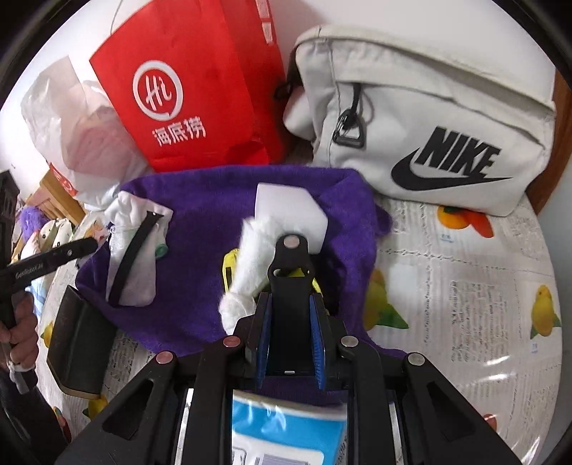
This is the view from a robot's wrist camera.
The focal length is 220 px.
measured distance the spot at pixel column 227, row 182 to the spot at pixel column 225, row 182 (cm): 0.2
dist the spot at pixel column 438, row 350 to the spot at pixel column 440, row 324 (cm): 2.3
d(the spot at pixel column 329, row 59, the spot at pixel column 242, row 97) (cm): 9.4
